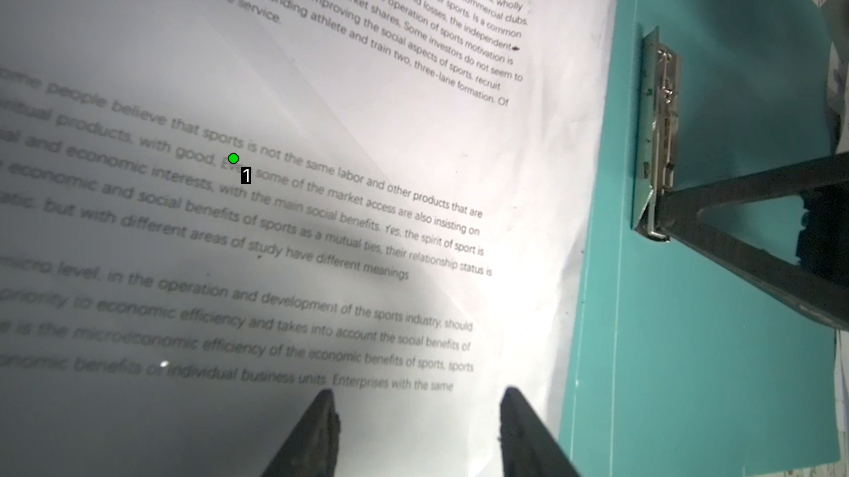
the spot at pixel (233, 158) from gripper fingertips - 8.1cm
